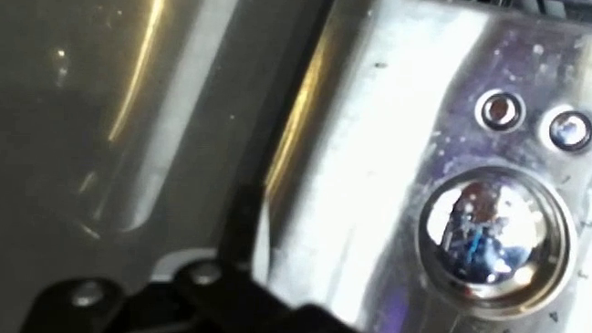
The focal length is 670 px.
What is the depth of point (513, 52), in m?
0.194
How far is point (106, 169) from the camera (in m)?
0.204
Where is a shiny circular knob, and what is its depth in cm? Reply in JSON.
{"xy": [494, 230], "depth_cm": 17.6}
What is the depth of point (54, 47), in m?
0.181
